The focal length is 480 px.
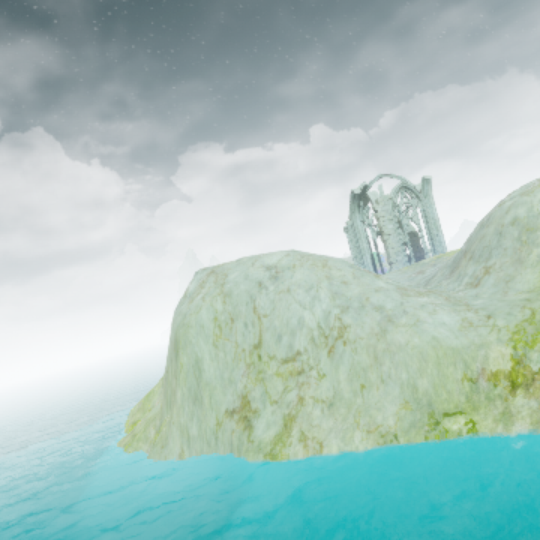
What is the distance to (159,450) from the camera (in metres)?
22.8

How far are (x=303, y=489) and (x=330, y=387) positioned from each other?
4.29m

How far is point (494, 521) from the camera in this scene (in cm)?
1242

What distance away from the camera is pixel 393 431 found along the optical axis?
53.2 ft

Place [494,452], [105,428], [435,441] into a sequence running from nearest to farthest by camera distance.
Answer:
[494,452], [435,441], [105,428]

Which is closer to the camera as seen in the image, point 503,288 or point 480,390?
point 480,390

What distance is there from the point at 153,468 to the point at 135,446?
3867 mm

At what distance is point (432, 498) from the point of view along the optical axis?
13.6 meters

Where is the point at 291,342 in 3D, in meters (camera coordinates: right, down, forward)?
(0.95, 3.33, 20.79)

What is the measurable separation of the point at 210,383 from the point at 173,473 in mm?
4611

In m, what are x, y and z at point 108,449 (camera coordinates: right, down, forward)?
(-10.89, 12.27, 31.15)

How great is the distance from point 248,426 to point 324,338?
16.3 ft

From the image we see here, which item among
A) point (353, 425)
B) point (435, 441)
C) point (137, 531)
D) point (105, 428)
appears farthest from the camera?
point (105, 428)

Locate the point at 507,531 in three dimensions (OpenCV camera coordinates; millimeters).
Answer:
(6326, 7019, 12059)

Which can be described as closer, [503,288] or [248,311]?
[503,288]

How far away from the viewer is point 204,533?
1802 centimetres

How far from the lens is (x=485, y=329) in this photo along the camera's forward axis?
56.1 feet

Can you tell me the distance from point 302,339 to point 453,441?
298 inches

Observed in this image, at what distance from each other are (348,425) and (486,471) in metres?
4.98

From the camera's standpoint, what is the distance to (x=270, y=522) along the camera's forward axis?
15.4m

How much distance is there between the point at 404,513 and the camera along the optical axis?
13.5m

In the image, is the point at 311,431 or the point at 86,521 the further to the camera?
the point at 86,521

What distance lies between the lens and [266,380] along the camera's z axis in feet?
67.3
